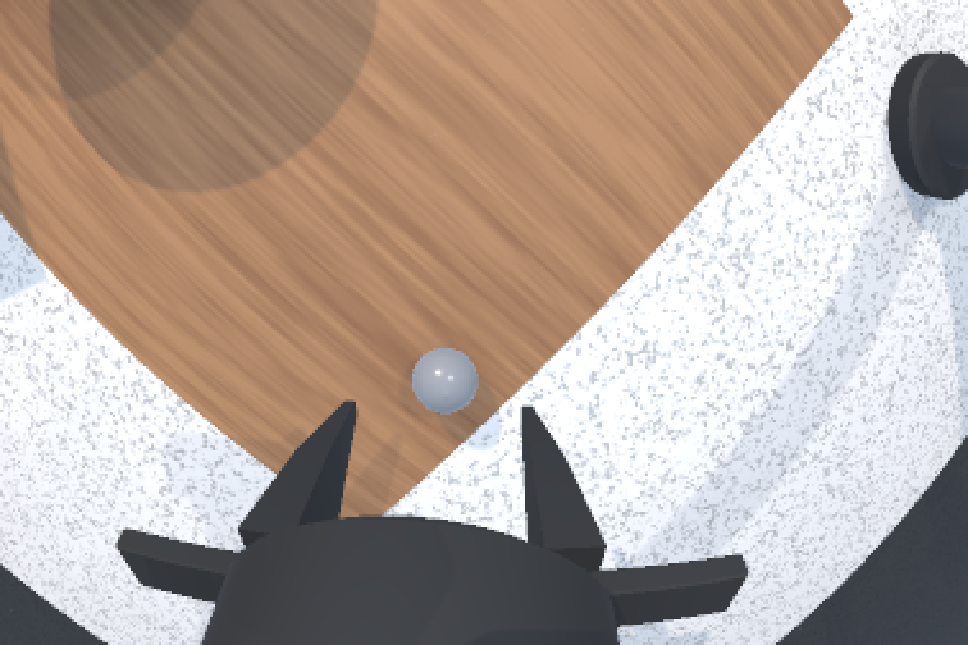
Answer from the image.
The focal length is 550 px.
1. Please find the distance between the ball at <444, 380> and the gripper's fingertips. Reply in plain English.
The distance separating the ball at <444, 380> from the fingertips is 82 millimeters.
2. Depth to the spot at <183, 211>, please. Reply in plain English.
The estimated depth of the spot at <183, 211> from the camera is 227 millimeters.
3. Please state the horizontal and vertical adjustment that aligns the gripper's axis with the spot at <183, 211>. Reply in plain English.
The lateral and vertical move bringing the gripper in line with the spot at <183, 211> is 126 millimeters left and 25 millimeters up.
